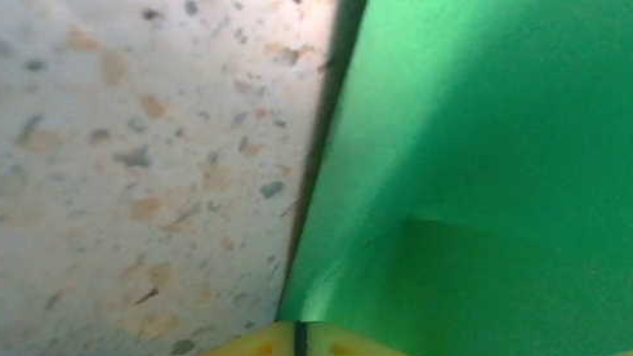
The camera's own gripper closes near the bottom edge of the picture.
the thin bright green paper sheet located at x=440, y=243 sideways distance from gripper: 3 cm to the right
